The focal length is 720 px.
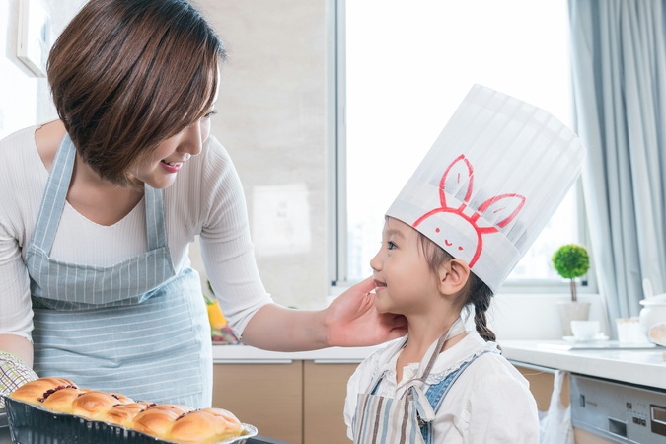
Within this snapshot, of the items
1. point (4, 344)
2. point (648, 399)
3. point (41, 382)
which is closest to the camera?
point (41, 382)

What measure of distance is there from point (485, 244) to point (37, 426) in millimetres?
673

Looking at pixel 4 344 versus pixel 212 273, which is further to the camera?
pixel 212 273

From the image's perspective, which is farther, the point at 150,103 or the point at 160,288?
the point at 160,288

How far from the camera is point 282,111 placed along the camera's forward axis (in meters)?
3.18

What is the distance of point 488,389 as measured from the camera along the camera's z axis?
0.99 m

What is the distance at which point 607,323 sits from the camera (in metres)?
3.16

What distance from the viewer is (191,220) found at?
121 cm

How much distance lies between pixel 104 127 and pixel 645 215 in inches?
108

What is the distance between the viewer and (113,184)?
103 cm

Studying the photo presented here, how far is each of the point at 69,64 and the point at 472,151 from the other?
60 centimetres

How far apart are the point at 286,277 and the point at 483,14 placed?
1.58 meters

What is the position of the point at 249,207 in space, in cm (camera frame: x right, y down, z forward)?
(-36, -6, 310)

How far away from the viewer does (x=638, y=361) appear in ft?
4.41

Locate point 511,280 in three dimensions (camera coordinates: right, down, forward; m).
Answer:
(0.81, 0.27, 3.29)

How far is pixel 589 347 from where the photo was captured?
6.72ft

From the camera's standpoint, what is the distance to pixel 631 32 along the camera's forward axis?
3.31 m

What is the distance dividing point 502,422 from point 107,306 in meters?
0.65

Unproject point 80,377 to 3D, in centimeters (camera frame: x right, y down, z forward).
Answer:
(-41, 25, 115)

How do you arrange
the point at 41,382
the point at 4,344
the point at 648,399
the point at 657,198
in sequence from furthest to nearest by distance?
the point at 657,198, the point at 648,399, the point at 4,344, the point at 41,382

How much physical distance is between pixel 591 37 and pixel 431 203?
8.42 feet

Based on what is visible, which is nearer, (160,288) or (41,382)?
(41,382)

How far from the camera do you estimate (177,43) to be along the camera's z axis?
35.6 inches
